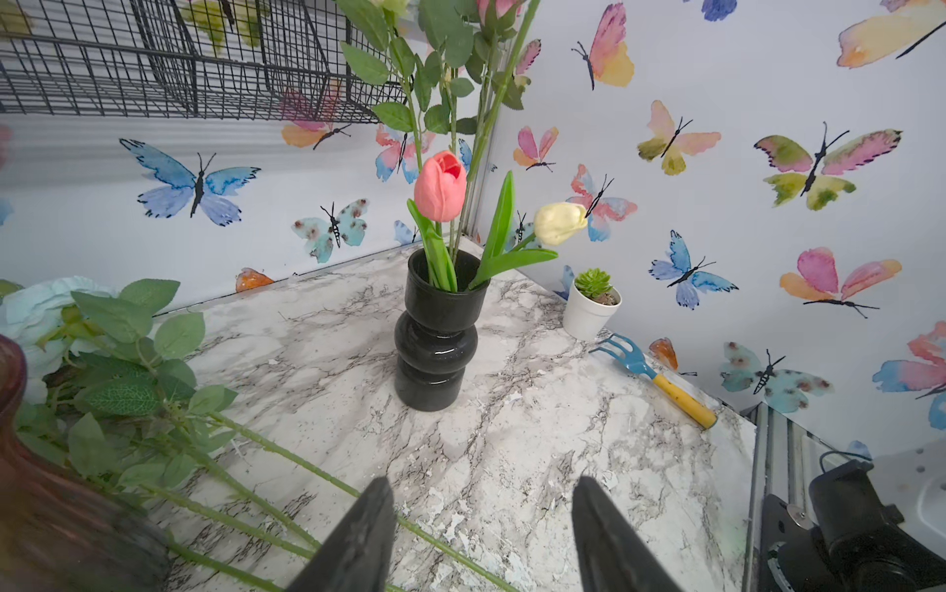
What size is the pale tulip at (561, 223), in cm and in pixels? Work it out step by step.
Real span ≈ 4.2 cm
Edge pixels: (534, 227), (587, 220)
Span in the image = √((587 − 534)² + (227 − 220)²) = 53 px
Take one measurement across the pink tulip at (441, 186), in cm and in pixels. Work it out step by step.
Real span ≈ 3.2 cm
Edge pixels: (415, 183), (465, 189)
Span in the image = √((465 − 415)² + (189 − 183)²) = 50 px
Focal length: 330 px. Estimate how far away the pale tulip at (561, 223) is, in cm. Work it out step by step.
Distance = focal length × real span ÷ span in the image = 330 × 4.2 ÷ 53 = 26.2 cm
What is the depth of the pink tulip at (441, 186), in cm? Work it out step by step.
Distance = focal length × real span ÷ span in the image = 330 × 3.2 ÷ 50 = 21.1 cm
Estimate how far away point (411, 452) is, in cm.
38.6
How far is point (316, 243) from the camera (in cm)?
60.4
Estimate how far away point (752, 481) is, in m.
0.470
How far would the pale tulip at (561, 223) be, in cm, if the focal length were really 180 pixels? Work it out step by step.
Distance = focal length × real span ÷ span in the image = 180 × 4.2 ÷ 53 = 14.3 cm
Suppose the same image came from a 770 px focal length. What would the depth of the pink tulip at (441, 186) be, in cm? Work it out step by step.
Distance = focal length × real span ÷ span in the image = 770 × 3.2 ÷ 50 = 49.3 cm
